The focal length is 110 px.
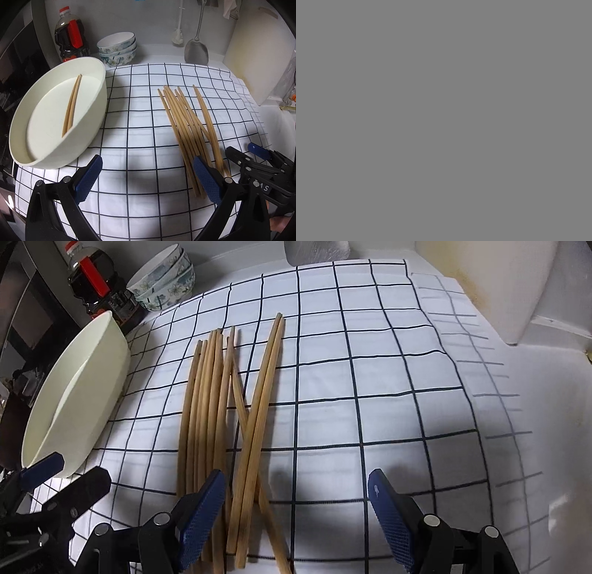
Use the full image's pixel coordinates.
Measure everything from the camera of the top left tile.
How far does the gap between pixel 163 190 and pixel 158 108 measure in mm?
153

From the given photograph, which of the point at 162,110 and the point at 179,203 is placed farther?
the point at 162,110

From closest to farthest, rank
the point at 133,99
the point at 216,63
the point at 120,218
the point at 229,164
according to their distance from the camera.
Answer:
the point at 120,218 → the point at 229,164 → the point at 133,99 → the point at 216,63

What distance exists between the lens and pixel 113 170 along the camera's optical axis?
0.164 metres

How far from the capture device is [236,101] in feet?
0.804

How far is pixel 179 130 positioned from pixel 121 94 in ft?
0.491

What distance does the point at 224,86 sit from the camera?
0.917 feet

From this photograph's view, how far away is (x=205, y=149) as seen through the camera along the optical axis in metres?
0.178

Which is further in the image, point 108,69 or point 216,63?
point 216,63

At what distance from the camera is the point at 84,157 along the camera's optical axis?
6.75 inches

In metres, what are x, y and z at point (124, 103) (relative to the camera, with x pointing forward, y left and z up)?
(0.235, 0.051, 0.043)

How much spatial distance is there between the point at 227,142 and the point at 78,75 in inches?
15.87

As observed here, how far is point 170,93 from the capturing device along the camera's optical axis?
9.68 inches

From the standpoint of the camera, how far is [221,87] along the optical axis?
277 mm

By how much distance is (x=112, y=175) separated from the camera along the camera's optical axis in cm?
15.8

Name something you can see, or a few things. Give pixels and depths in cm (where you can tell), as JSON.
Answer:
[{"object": "metal spatula", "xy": [196, 50], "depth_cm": 27.9}, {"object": "white checked cloth", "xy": [139, 115], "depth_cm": 22.0}, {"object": "pale cutting board", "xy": [255, 56]}, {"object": "dark sauce bottle", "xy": [71, 37]}, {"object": "cream oval basin", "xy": [96, 104], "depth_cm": 14.5}, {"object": "brush", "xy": [177, 37], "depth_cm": 30.2}]

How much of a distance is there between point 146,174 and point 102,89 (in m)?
0.145

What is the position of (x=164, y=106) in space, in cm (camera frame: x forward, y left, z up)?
(23.1, -3.3, 3.6)
